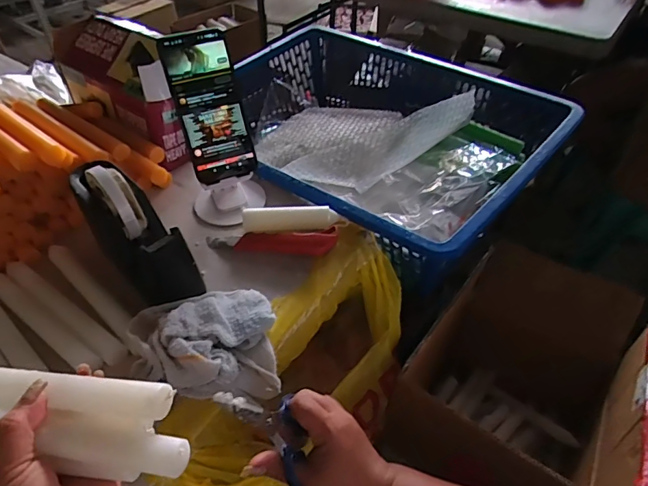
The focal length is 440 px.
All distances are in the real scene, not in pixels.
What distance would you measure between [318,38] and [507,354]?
31.05 inches

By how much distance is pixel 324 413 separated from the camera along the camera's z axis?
378 mm

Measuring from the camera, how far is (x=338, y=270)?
1.700 ft

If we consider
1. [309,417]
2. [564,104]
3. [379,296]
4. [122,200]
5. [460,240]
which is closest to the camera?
[309,417]

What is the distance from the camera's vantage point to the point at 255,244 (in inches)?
21.23

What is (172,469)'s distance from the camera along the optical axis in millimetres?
266

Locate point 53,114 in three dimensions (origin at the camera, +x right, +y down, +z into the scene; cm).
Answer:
(-38.7, -18.4, 63.0)

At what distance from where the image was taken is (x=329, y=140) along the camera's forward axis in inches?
29.75

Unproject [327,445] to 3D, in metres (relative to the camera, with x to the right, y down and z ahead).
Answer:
(0.003, 0.169, 0.365)

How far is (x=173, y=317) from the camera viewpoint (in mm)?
417

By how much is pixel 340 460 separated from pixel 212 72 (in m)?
0.421

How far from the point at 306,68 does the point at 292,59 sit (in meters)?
0.042

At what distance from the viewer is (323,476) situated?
36.3 centimetres

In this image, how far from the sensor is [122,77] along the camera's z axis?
2.032ft

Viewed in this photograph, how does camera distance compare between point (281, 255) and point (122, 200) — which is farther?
point (281, 255)

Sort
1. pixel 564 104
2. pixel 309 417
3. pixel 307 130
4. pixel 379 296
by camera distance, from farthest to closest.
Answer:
pixel 307 130
pixel 564 104
pixel 379 296
pixel 309 417

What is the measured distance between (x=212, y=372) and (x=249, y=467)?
8.8cm

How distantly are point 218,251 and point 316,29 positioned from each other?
610mm

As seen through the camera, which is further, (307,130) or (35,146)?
(307,130)

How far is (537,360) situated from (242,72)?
2.725ft

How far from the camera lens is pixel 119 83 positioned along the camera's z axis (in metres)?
0.622

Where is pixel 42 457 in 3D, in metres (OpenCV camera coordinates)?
(-0.174, 0.133, 0.272)
